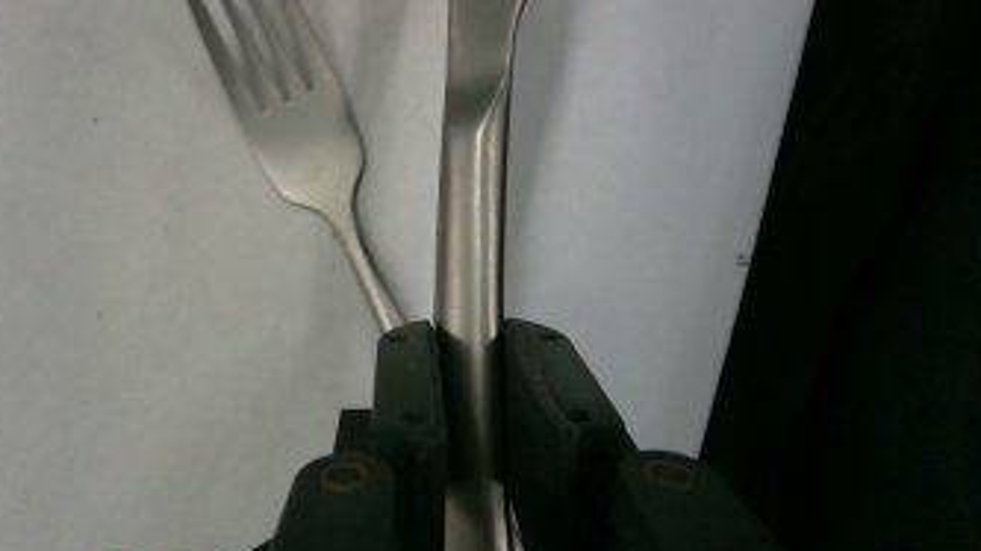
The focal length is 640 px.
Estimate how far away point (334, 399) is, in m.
0.15
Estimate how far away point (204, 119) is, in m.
0.15
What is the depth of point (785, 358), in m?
0.18
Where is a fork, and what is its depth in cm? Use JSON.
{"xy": [293, 107], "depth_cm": 14.6}
